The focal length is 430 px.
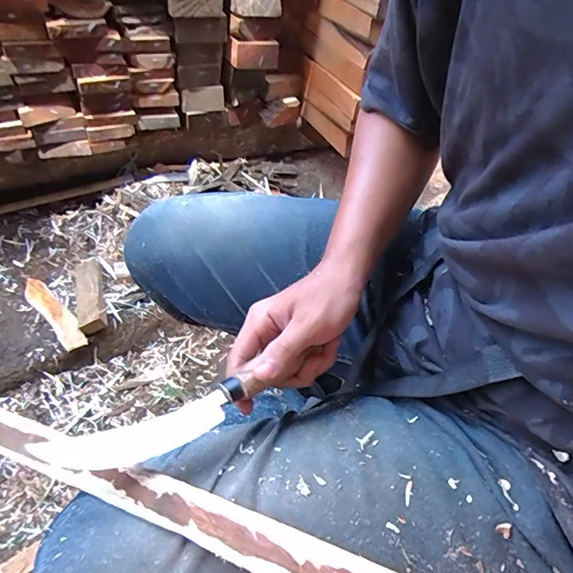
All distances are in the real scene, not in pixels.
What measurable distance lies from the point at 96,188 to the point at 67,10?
18.81 inches

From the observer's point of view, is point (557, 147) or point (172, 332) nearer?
point (557, 147)

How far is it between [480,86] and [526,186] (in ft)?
0.210

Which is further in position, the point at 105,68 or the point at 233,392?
the point at 105,68

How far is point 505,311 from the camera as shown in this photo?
0.845ft

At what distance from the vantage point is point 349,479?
0.901ft

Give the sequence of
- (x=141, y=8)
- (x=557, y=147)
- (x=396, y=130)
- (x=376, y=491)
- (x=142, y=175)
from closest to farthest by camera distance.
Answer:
(x=557, y=147), (x=376, y=491), (x=396, y=130), (x=141, y=8), (x=142, y=175)

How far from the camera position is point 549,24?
19.4cm

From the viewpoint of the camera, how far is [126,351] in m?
1.066

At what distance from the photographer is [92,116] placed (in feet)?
3.545

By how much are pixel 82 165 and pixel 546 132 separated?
125.0 cm

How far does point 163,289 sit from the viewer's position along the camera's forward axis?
0.465m

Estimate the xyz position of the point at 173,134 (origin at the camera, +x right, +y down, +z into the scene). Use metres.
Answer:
(-0.326, -0.441, 1.249)

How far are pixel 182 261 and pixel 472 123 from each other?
293mm

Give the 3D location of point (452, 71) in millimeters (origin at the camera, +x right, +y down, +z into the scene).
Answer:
(106, -138, 276)

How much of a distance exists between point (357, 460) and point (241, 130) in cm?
125.9

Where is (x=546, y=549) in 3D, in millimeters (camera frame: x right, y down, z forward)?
(155, 157, 257)

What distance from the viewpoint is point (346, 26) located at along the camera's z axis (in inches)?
43.90

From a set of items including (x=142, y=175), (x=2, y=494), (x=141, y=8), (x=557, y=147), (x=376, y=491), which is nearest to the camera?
(x=557, y=147)

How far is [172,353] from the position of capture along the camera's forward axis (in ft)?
3.581

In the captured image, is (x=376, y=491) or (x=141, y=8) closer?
(x=376, y=491)

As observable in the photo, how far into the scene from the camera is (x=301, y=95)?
4.535ft

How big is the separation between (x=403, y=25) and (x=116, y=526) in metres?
0.383
